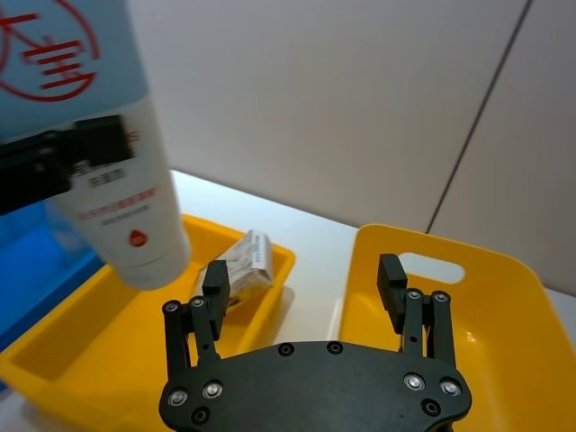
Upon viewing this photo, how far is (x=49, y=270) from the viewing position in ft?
1.428

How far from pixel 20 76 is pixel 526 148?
52.4cm

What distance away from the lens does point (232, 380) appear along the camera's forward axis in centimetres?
10.6

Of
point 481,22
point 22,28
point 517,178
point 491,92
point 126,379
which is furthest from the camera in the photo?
point 517,178

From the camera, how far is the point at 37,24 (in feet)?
0.363

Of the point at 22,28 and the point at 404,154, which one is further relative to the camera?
the point at 404,154

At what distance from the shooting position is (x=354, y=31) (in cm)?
45.0

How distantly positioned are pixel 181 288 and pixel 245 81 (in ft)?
1.041

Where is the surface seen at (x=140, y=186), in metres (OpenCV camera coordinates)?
(-0.068, -0.013, 0.162)

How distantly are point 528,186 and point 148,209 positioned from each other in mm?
504

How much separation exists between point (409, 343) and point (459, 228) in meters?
0.473

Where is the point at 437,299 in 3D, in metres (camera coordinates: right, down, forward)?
(0.063, 0.036, 0.150)

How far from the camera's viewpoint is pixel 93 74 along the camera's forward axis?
126 millimetres

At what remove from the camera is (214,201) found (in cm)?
60.5

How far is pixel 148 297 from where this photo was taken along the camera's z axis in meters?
0.426

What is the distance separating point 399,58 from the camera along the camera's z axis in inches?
17.69

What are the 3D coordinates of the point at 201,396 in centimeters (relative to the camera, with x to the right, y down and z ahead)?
(-2.6, 5.2, 10.2)

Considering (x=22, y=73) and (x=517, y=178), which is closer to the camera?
(x=22, y=73)

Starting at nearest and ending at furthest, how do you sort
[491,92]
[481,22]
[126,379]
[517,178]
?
[126,379] → [481,22] → [491,92] → [517,178]

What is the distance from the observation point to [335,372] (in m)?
0.107

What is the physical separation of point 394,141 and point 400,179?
0.203 ft

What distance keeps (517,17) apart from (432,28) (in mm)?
87

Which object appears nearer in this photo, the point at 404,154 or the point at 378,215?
the point at 404,154
